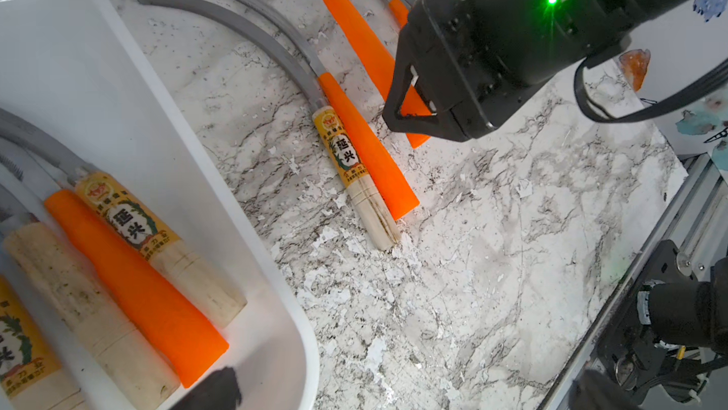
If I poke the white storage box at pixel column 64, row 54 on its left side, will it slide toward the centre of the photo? yes
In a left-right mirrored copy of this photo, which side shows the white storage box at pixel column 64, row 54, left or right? right
